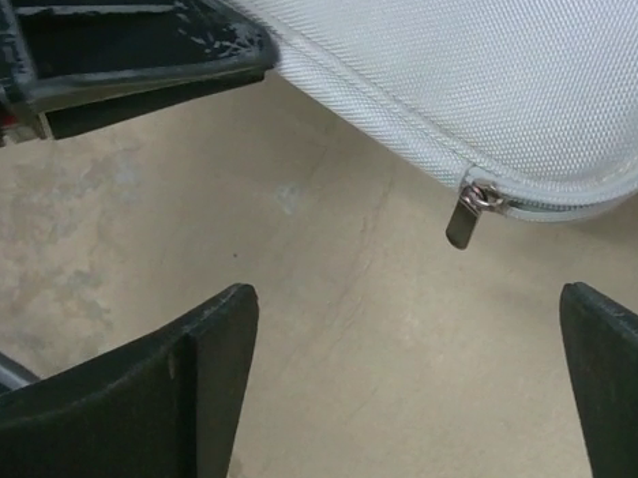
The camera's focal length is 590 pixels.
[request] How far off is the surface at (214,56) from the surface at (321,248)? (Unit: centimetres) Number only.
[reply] 13.1
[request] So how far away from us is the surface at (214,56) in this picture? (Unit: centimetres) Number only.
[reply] 21.0
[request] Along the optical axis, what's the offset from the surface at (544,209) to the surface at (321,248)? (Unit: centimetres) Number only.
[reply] 13.6
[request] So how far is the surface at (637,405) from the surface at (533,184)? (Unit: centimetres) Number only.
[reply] 9.7
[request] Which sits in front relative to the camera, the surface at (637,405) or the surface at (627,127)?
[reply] surface at (637,405)
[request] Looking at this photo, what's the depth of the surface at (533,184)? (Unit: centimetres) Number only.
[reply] 17.8
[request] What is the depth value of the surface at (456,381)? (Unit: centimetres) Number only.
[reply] 28.7
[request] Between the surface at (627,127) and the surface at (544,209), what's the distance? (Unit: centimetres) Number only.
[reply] 3.5
